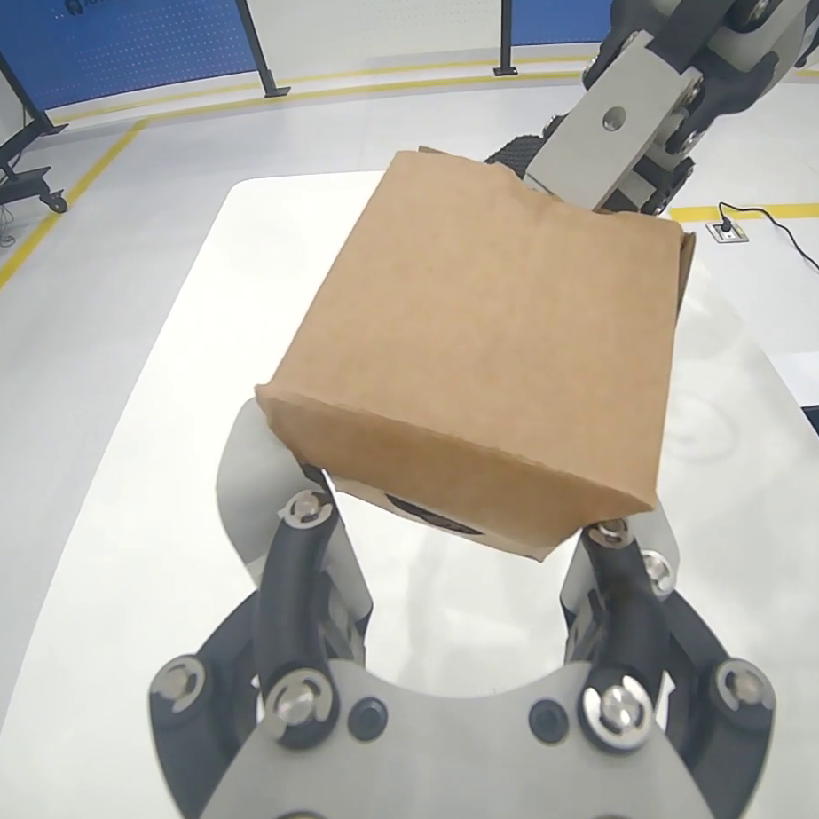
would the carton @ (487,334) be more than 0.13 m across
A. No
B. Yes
A

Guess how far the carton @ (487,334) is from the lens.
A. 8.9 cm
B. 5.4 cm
A

